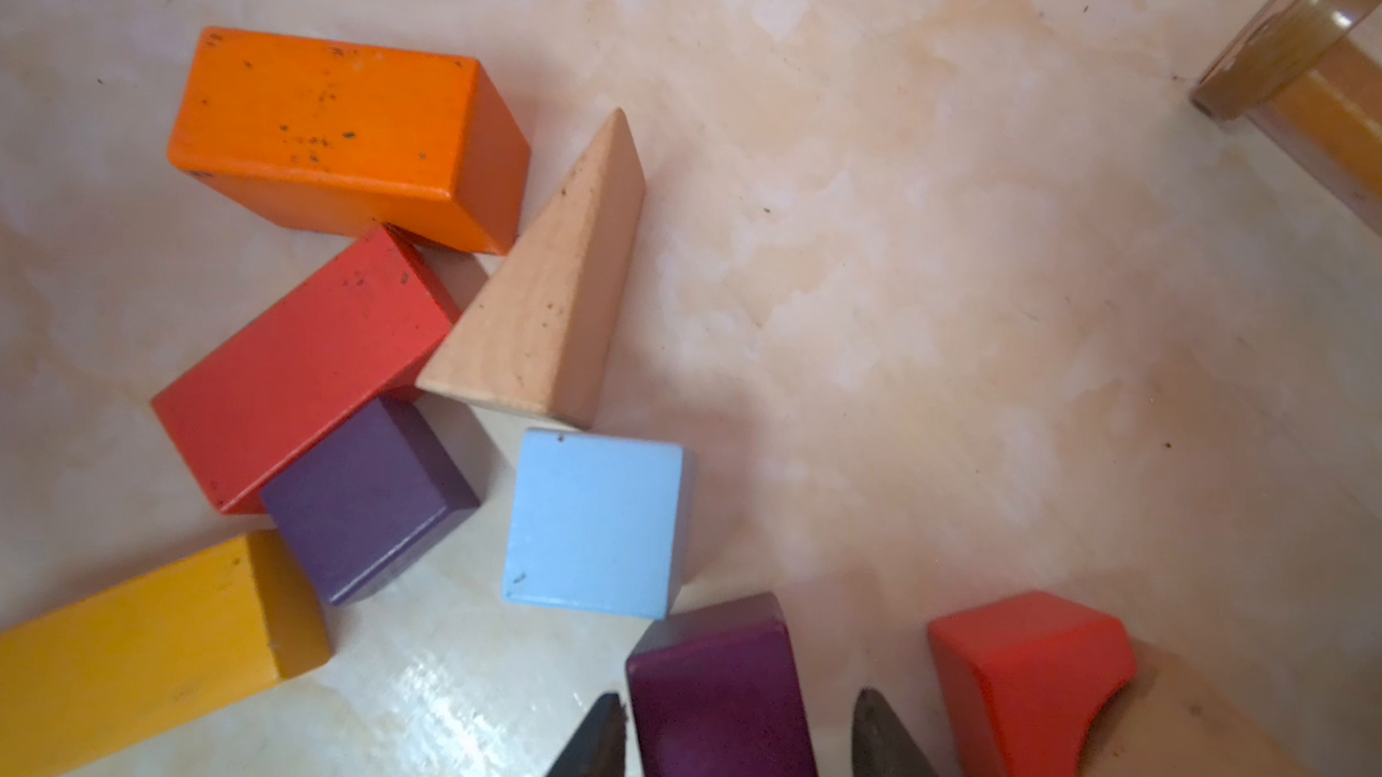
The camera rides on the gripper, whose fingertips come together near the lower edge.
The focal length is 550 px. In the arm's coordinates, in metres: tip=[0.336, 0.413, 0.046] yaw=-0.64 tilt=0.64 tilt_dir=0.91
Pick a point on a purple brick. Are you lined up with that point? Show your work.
Purple brick: at (722, 722)
Where the gripper would land if lowered straight down: (736, 724)
Error right in the picture ≈ -0.002 m
Error up in the picture ≈ 0.000 m
Picture right, in the arm's axes = (cos(yaw), sin(yaw)) = (cos(-0.64), sin(-0.64)) = (0.802, -0.597)
Picture up, in the arm's axes = (-sin(yaw), cos(yaw)) = (0.597, 0.802)
Move = error right * picture right + error up * picture up = -0.002 * (0.802, -0.597) + 0.000 * (0.597, 0.802) = (-0.002, 0.001) m
New position = tip + move = (0.336, 0.413) + (-0.002, 0.001) = (0.334, 0.414) m
Distance to move = sqrt((-0.002)^2 + 0.001^2) = 0.002 m
Lined up (within 0.02 m)? 0.002 < 0.02, so yes
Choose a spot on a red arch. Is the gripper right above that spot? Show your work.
Red arch: at (1026, 704)
Where the gripper would land if lowered straight down: (736, 724)
Error right in the picture ≈ 0.051 m
Error up in the picture ≈ 0.002 m
Picture right, in the arm's axes = (cos(yaw), sin(yaw)) = (cos(-0.64), sin(-0.64)) = (0.802, -0.597)
Picture up, in the arm's axes = (-sin(yaw), cos(yaw)) = (0.597, 0.802)
Move = error right * picture right + error up * picture up = 0.051 * (0.802, -0.597) + 0.002 * (0.597, 0.802) = (0.042, -0.029) m
New position = tip + move = (0.336, 0.413) + (0.042, -0.029) = (0.378, 0.384) m
Distance to move = sqrt(0.042^2 + (-0.029)^2) = 0.051 m
Lined up (within 0.02 m)? 0.051 >= 0.02, so no
